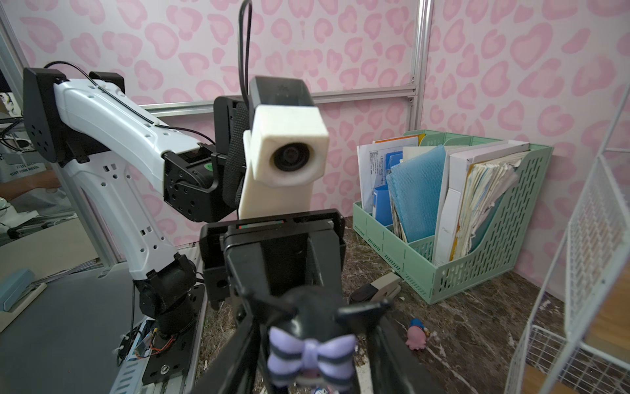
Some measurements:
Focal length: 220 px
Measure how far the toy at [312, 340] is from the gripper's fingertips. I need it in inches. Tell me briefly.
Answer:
Roughly 0.8 inches.
